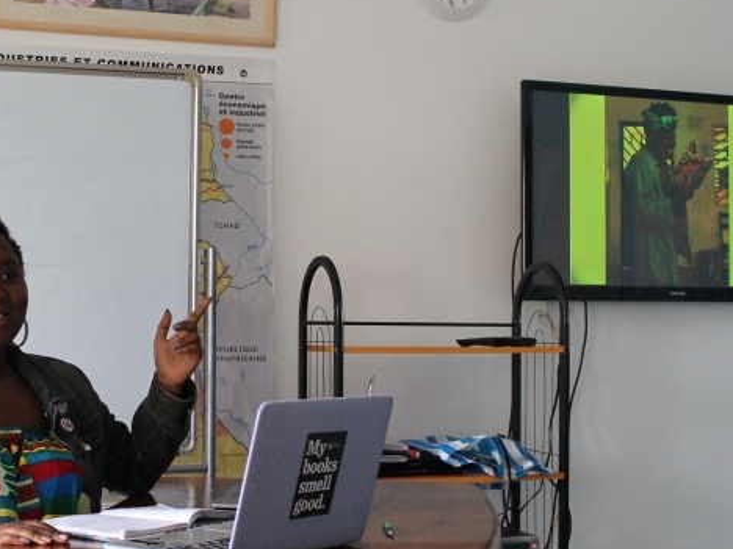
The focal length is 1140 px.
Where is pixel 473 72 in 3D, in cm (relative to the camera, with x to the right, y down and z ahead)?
(33, -63, 353)

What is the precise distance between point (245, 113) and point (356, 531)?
2070mm

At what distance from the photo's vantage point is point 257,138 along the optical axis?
329cm

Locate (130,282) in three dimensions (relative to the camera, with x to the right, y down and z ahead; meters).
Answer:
(-0.60, 0.02, 2.89)

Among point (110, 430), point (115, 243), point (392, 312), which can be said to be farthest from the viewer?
point (392, 312)

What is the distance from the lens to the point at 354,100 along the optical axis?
3412mm

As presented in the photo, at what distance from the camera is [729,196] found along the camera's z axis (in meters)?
3.73

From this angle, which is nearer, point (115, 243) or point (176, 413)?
point (176, 413)

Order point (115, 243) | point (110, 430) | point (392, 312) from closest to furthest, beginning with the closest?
point (110, 430) < point (115, 243) < point (392, 312)

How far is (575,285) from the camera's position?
3511mm

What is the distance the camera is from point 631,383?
144 inches

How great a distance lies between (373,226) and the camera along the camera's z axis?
3404 mm

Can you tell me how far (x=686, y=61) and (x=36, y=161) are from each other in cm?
215

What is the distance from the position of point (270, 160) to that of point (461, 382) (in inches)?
35.0

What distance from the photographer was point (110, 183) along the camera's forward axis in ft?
9.50

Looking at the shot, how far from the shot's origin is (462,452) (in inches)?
120

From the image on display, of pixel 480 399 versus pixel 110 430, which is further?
pixel 480 399

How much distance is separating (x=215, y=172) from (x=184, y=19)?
0.45 meters

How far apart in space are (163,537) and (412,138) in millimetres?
2282

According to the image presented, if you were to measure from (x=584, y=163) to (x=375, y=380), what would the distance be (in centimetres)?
94

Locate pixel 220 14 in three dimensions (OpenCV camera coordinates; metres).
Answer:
(-0.42, -0.75, 3.28)

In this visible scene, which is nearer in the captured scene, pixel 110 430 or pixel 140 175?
pixel 110 430

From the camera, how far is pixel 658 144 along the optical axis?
11.9 feet
